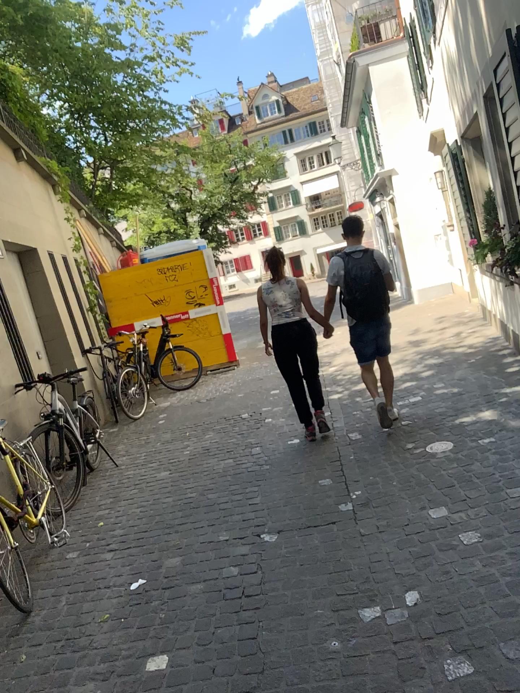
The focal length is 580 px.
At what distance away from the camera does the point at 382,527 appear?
3152 mm

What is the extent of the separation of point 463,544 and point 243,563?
112 cm

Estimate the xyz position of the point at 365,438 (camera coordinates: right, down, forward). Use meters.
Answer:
(0.84, 0.76, 4.68)

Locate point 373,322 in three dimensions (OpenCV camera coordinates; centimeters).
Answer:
(91, -18, 469)

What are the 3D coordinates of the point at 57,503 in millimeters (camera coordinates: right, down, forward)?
(-1587, 1237, 4520)

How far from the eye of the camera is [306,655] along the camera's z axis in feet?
7.38

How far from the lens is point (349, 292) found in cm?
455

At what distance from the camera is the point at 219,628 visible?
8.30 feet

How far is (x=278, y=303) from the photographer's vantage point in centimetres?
484

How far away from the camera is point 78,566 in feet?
11.4

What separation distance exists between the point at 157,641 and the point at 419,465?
207 centimetres

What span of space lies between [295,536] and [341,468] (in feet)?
3.31

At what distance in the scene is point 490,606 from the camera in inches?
89.3

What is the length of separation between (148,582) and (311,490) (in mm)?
1288

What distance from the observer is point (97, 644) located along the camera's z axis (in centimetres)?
260

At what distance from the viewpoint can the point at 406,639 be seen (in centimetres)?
223
